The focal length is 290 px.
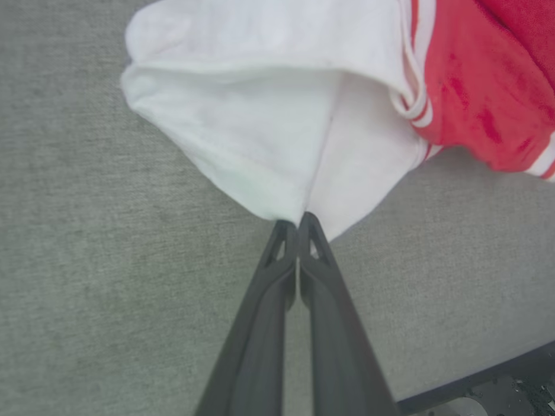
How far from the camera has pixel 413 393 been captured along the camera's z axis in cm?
13.9

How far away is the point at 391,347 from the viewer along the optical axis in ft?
0.447

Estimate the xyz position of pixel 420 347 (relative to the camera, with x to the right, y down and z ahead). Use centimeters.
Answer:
(7.1, 7.0, 13.8)

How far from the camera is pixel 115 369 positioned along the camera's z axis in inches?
4.83

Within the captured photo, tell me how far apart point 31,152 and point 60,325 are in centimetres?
6.9

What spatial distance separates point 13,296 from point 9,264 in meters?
0.013

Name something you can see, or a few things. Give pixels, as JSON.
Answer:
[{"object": "white sleeve", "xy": [263, 127]}]

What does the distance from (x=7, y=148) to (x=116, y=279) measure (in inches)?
2.64

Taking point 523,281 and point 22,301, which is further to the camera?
point 523,281

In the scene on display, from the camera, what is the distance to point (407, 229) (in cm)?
13.7

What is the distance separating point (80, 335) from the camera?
0.121 m

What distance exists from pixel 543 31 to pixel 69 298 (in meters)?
0.248

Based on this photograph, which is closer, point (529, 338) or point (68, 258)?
point (68, 258)

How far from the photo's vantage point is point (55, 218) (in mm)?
121

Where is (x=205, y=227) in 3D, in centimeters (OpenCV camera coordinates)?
(-3.0, 0.8, 12.7)

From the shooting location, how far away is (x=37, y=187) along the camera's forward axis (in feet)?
0.397

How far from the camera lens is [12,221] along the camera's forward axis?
120mm
